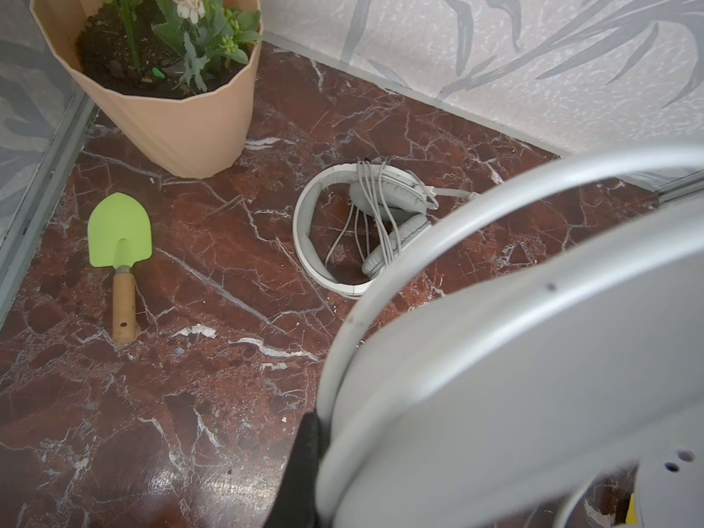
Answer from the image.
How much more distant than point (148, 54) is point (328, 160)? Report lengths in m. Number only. 0.184
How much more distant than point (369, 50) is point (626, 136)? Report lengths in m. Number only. 0.107
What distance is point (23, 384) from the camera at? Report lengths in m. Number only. 0.316
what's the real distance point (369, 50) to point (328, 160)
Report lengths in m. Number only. 0.221
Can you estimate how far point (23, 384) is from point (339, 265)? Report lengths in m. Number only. 0.413
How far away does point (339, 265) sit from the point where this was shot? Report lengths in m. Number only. 0.464
